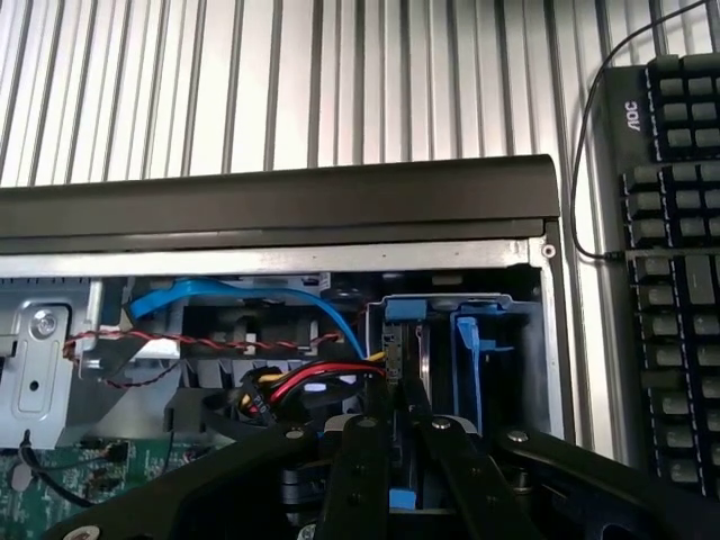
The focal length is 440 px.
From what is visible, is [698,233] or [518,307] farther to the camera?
[698,233]

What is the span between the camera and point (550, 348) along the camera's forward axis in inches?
6.22

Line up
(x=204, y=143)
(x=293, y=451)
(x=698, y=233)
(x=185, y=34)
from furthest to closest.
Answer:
1. (x=185, y=34)
2. (x=204, y=143)
3. (x=698, y=233)
4. (x=293, y=451)

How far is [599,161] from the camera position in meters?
0.34

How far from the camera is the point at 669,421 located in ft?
0.88

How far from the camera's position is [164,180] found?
20.0cm

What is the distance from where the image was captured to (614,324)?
12.31 inches

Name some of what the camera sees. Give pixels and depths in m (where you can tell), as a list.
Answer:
- bare blue bracket [473,339]: 0.190 m
- blue cable [215,288]
- keyboard [675,282]: 0.283 m
- disk [405,343]: 0.186 m

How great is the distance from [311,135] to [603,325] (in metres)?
0.28

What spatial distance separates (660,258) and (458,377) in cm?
17.8

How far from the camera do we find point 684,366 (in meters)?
0.28

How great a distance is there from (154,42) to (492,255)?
1.447 ft

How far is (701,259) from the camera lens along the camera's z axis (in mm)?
280

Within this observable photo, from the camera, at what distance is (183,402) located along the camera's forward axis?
0.839 feet

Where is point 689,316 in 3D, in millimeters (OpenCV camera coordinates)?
(209, 27, 278)

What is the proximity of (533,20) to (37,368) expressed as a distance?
0.46 metres

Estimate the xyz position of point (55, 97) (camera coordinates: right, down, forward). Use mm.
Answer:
(-311, -181, 447)

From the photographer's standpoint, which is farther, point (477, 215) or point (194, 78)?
point (194, 78)
